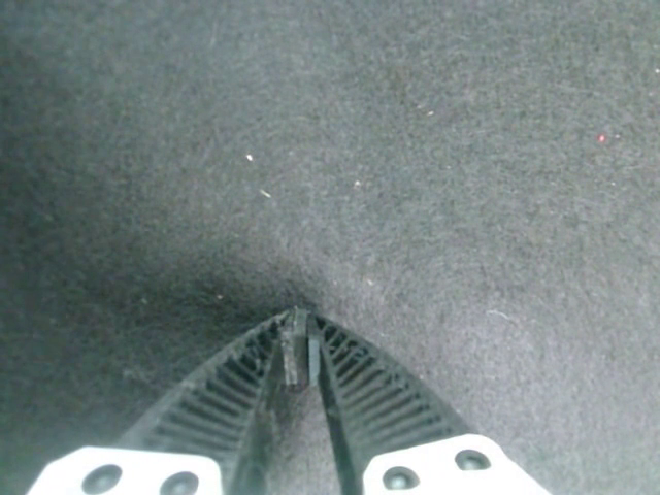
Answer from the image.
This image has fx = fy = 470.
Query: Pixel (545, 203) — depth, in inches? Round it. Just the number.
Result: 5
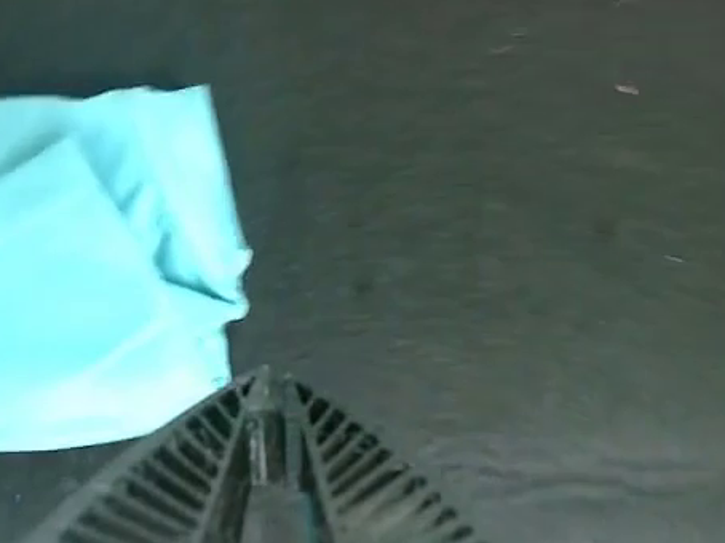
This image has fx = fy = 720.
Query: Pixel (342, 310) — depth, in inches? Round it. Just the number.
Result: 10
